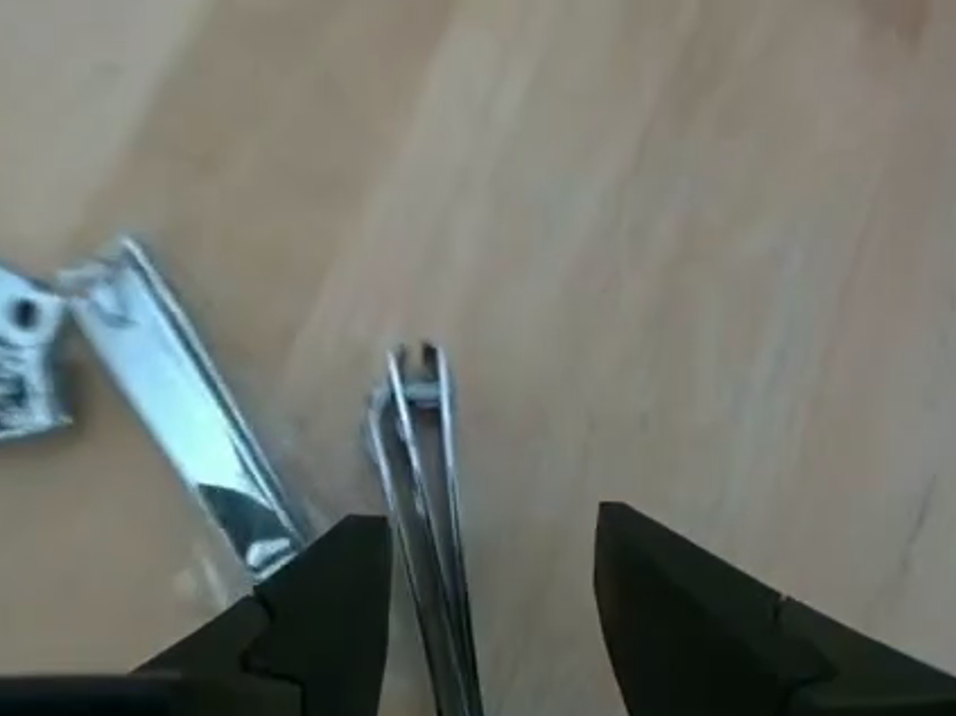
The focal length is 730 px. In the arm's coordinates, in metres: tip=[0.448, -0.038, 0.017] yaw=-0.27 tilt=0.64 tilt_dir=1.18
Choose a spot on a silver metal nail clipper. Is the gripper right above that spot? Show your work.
Silver metal nail clipper: pixel (181, 439)
Going straight down, the gripper lands at: (470, 539)
Offset right in the picture ≈ -0.050 m
Offset up in the picture ≈ 0.017 m
Picture right, in the arm's axes = (cos(yaw), sin(yaw)) = (cos(-0.27), sin(-0.27)) = (0.964, -0.267)
Picture up, in the arm's axes = (-sin(yaw), cos(yaw)) = (0.267, 0.964)
Move = offset right × picture right + offset up × picture up = -0.050 × (0.964, -0.267) + 0.017 × (0.267, 0.964) = (-0.044, 0.030) m
New position = tip + move = (0.448, -0.038) + (-0.044, 0.030) = (0.404, -0.008) m
Distance to move = √((-0.044)² + 0.030²) = 0.053 m
Lined up (within 0.02 m)? 0.053 ≥ 0.02, so no
